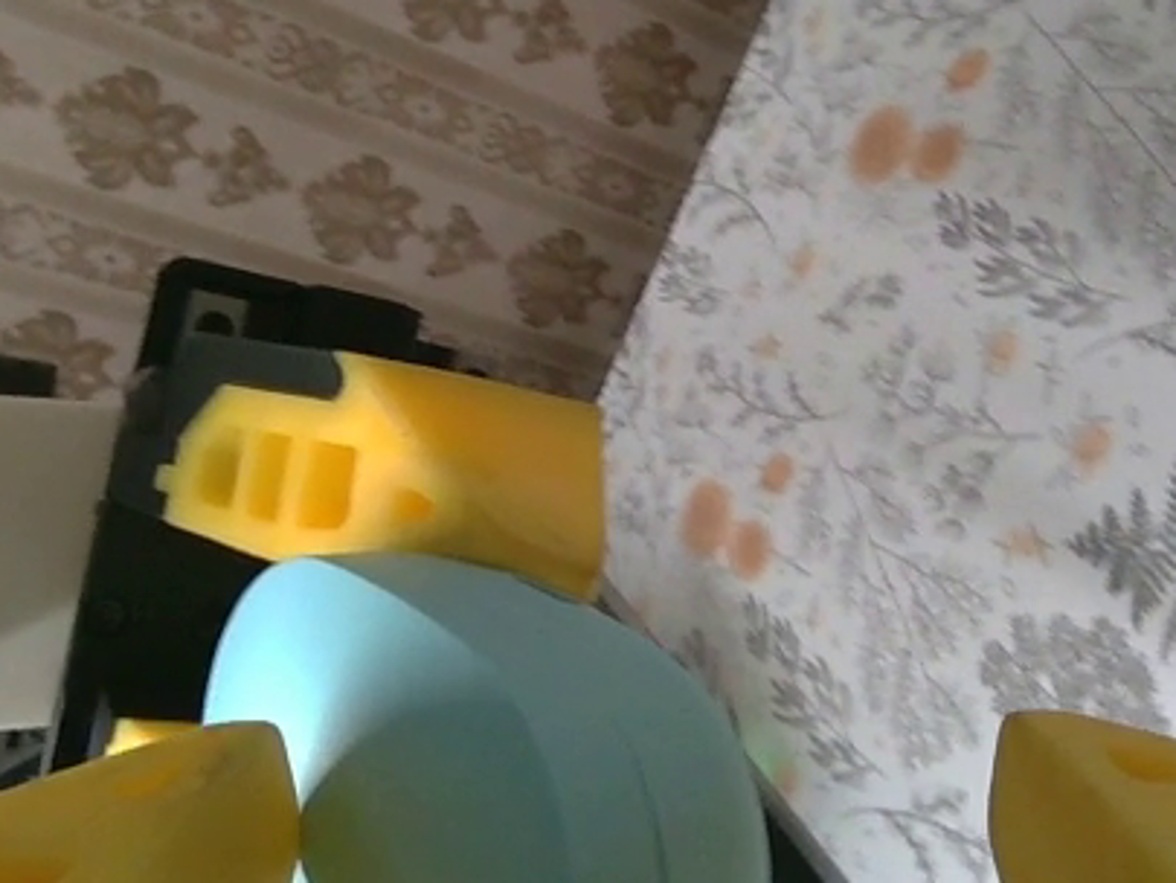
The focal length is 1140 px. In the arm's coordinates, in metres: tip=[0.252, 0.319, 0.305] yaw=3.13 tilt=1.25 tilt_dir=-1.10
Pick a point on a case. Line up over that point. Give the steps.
Case: pixel (480, 806)
Spot straight below the gripper: (644, 768)
Gap right in the image ≈ 0.001 m
Gap up in the image ≈ -0.005 m
Image right, in the arm's axes = (cos(yaw), sin(yaw)) = (cos(3.13), sin(3.13)) = (-1.000, 0.012)
Image up, in the arm's axes = (-sin(yaw), cos(yaw)) = (-0.012, -1.000)
Move = gap right * image right + gap up * image up = 0.001 * (-1.000, 0.012) + (-0.005) * (-0.012, -1.000) = (-0.001, 0.005) m
Target = tip + move = (0.252, 0.319) + (-0.001, 0.005) = (0.251, 0.324) m
Length of the move = sqrt((-0.001)^2 + 0.005^2) = 0.005 m
Lined up already (within 0.02 m)? 0.005 < 0.02, so yes
